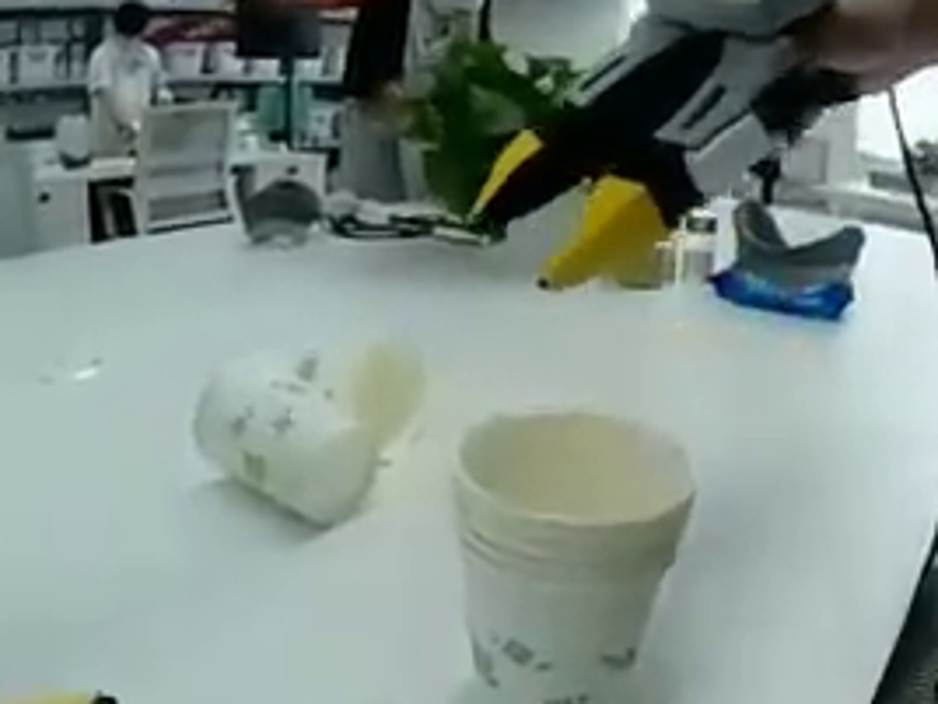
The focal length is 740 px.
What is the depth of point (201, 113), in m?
2.83
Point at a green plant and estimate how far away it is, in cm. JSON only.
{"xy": [488, 92], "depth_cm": 84.4}
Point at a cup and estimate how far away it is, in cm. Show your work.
Pixel: (565, 642)
Edge pixels: (467, 574), (666, 574)
Size in pixels = 666 - 467 = 199 px
True size ≈ 5.9 cm
Depth = focal length × true size / size in pixels = 740 × 5.9 / 199 = 21.9 cm
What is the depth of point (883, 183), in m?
3.83
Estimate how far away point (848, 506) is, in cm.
40.9
